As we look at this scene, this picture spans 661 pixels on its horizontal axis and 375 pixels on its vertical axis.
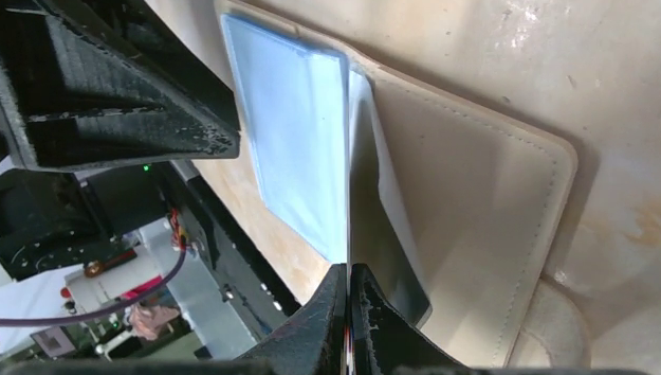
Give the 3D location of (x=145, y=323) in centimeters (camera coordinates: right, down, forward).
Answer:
(-126.0, 93.1, 316.7)

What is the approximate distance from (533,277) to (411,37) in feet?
0.231

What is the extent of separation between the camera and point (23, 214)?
378mm

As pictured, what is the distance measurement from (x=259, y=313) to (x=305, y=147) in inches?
9.52

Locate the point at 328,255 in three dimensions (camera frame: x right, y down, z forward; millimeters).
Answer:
(-1, 30, 202)

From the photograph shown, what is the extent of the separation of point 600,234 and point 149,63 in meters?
0.171

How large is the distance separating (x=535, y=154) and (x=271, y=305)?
28.5 cm

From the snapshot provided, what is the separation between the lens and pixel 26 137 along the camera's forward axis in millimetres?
186

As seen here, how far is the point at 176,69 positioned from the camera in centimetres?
21.1

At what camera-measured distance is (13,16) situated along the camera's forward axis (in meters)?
0.171

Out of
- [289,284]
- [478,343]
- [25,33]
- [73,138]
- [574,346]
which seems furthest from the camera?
[289,284]

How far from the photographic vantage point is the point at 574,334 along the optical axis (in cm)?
11.2

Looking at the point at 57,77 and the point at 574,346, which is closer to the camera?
the point at 574,346

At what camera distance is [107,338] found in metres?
3.307

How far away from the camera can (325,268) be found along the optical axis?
234 millimetres

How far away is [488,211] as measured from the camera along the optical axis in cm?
12.0

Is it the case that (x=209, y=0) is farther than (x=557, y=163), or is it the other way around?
(x=209, y=0)

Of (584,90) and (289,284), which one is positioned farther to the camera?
(289,284)

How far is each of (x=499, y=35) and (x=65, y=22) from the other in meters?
0.149

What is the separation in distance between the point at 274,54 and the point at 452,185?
85 mm

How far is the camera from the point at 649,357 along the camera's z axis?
96mm

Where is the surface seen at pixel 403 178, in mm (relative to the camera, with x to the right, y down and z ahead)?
(24, -3, 146)

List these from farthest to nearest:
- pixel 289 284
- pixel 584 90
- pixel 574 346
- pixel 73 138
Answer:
pixel 289 284
pixel 73 138
pixel 574 346
pixel 584 90
